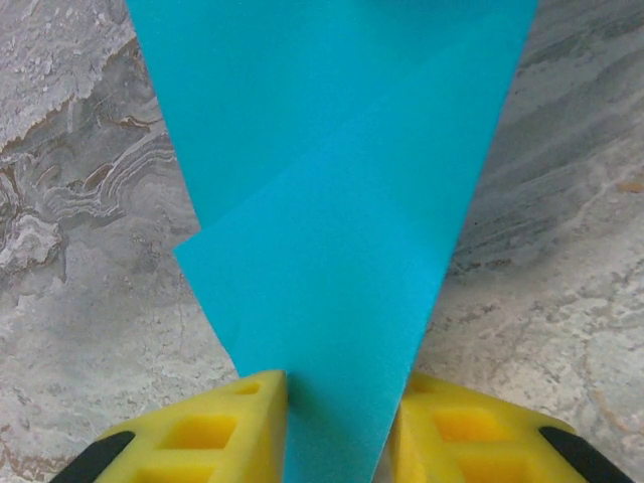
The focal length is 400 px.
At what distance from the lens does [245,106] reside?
4.29 inches

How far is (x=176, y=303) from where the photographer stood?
13.1cm

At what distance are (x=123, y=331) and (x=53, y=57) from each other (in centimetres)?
11.4

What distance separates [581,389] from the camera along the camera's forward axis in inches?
3.44

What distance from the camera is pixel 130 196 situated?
5.50 inches

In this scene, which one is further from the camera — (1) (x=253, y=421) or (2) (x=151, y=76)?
(2) (x=151, y=76)

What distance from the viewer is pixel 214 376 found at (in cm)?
12.5

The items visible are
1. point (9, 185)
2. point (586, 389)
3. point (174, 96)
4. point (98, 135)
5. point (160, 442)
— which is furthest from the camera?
point (9, 185)

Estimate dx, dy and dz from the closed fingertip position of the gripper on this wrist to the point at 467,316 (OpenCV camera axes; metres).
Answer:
(0.033, -0.017, 0.004)

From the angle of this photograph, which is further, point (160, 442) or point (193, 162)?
point (193, 162)

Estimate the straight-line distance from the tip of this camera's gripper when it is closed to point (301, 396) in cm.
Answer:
1.0

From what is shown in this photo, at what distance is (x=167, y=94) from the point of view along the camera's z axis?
0.123 m

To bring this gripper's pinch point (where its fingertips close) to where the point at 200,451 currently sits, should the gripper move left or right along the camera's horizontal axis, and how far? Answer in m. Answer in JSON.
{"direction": "left", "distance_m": 0.021}

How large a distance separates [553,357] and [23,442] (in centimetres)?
19.7

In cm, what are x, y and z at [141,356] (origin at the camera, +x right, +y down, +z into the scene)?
(-6.5, 4.0, 13.6)

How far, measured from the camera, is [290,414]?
0.101 metres

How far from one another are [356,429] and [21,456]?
156 millimetres

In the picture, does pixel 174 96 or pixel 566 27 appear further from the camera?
pixel 174 96

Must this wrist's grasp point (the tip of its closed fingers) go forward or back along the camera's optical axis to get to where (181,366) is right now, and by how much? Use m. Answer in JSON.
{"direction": "forward", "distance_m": 0.037}

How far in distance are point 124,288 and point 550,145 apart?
5.48 inches

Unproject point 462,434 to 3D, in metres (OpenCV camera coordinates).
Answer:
(0.025, 0.036, 0.073)

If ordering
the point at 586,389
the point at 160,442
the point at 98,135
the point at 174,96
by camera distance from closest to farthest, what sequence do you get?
the point at 160,442 → the point at 586,389 → the point at 174,96 → the point at 98,135

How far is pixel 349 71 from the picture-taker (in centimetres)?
9.7

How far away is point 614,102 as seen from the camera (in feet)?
0.282

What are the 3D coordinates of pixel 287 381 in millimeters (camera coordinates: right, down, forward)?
(-10, 36, 102)

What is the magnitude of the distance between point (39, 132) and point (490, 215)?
174 millimetres
